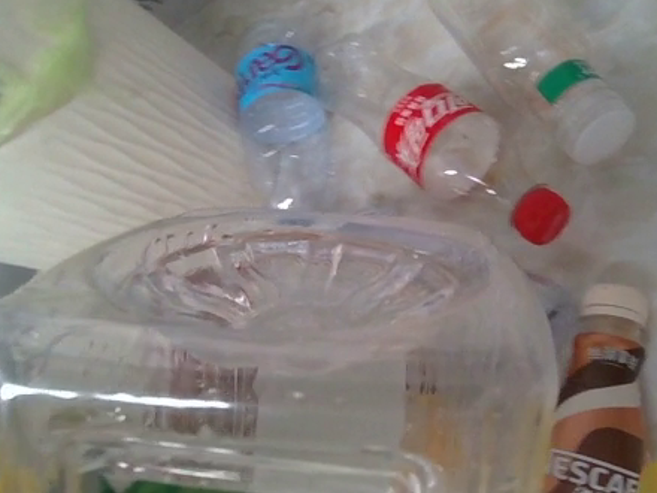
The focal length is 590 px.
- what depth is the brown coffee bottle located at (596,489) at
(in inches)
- 9.5in
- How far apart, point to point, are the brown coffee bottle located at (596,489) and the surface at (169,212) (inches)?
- 14.0in
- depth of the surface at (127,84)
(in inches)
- 16.5in
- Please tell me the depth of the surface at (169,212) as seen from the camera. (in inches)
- 18.4in
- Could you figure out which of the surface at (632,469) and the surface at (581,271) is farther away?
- The surface at (581,271)
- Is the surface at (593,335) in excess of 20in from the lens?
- No
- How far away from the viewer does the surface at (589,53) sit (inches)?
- 14.2in
